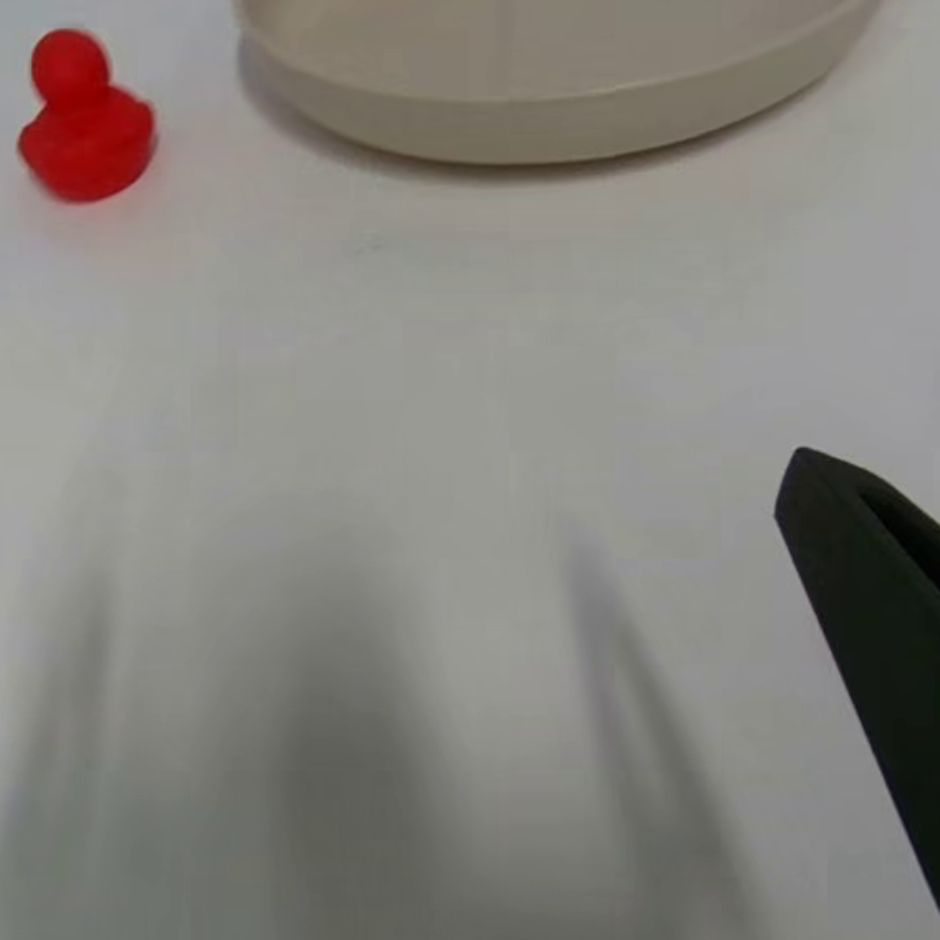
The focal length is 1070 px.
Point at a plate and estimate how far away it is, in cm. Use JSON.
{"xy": [562, 106], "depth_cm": 29.0}
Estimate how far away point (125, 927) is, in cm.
18.8
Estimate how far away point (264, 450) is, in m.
0.261
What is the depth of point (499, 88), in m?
0.348
